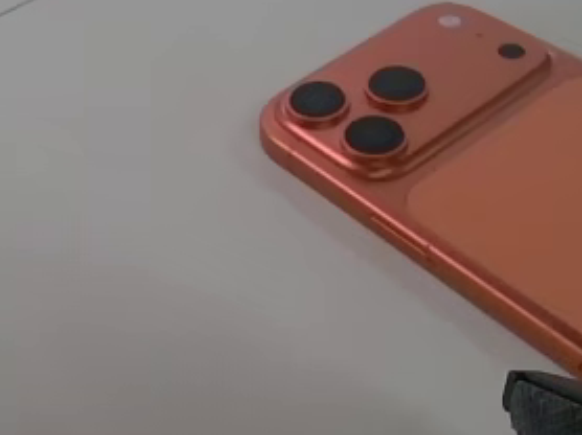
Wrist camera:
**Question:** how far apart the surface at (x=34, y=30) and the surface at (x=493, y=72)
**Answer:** Roughly 0.138m

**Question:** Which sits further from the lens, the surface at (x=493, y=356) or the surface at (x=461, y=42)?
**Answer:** The surface at (x=461, y=42)

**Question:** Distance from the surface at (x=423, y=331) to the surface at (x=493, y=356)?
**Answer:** Roughly 0.015m

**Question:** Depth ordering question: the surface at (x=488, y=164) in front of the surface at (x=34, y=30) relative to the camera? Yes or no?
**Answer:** Yes

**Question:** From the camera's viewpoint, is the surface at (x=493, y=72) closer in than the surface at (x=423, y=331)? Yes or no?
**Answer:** No

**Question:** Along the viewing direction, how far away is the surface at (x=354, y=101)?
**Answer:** Roughly 0.219m

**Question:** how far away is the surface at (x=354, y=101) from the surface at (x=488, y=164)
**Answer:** Roughly 0.037m

